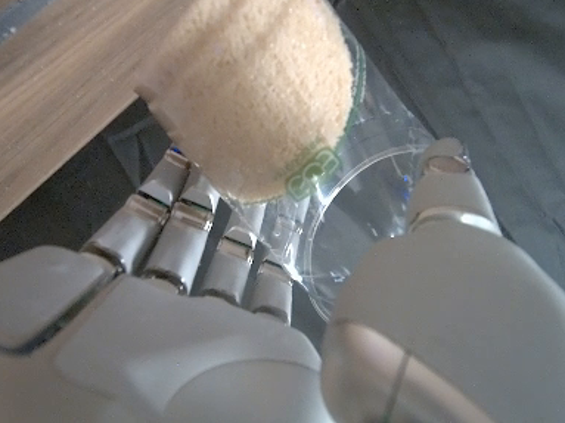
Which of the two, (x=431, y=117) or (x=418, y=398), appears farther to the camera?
(x=431, y=117)

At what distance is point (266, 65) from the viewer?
86mm

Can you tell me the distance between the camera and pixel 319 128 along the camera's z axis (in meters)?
0.10

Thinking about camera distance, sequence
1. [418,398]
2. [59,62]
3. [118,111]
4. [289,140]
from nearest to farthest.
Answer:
[418,398], [289,140], [59,62], [118,111]

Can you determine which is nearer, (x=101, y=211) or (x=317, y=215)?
(x=317, y=215)

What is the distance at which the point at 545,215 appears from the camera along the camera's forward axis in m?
0.70

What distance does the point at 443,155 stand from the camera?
0.11 m

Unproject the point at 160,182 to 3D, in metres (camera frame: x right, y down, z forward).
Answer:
(-0.046, -0.010, 0.119)

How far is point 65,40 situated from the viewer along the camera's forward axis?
0.23m

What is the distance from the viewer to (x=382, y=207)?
0.11m

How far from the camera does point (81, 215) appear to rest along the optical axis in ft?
1.45

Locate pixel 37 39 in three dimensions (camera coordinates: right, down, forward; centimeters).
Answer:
(-15.8, -10.3, 20.2)

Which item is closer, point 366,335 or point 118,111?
point 366,335

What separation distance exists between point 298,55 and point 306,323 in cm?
50.2

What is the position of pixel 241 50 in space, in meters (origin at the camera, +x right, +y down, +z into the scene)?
(-0.011, -0.038, 0.084)

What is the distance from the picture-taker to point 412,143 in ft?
0.38

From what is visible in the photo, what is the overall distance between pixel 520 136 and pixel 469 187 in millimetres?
713

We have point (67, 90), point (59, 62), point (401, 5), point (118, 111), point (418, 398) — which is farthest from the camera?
point (401, 5)

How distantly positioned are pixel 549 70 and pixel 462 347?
0.84 meters

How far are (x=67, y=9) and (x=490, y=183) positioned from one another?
694 millimetres

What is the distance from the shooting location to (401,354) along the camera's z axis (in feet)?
0.16

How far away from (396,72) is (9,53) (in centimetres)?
53.8

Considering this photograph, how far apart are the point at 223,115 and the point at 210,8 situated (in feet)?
0.08
